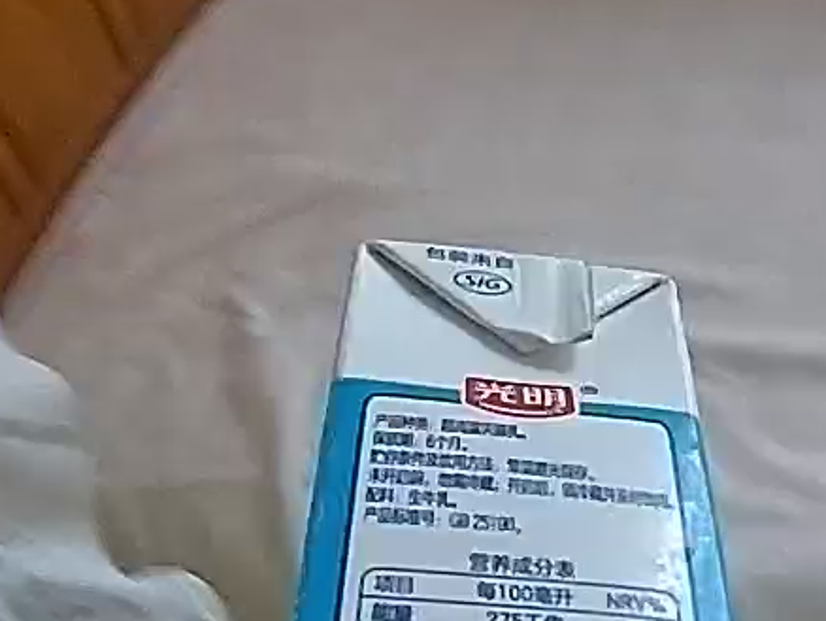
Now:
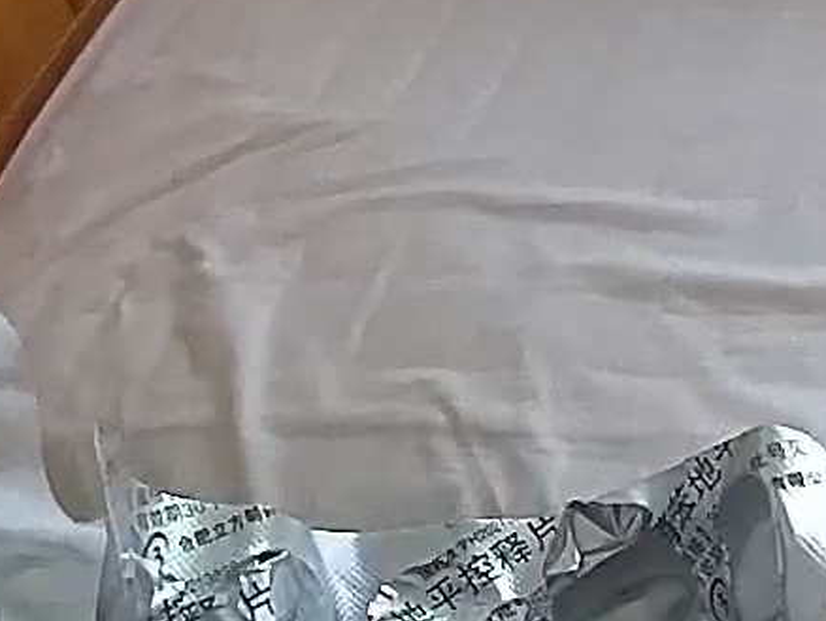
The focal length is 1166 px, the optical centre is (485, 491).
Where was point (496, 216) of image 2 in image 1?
hidden
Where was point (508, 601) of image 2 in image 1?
moved
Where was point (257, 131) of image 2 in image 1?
[303, 193]
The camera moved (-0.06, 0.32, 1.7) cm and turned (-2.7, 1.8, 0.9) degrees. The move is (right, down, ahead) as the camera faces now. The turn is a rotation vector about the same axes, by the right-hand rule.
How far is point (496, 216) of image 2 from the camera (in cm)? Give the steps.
In image 1: hidden, so can't triangulate
Estimated depth ≈ 70.2 cm
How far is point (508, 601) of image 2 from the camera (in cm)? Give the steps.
In image 1: it moved, so can't triangulate
Estimated depth ≈ 11.5 cm
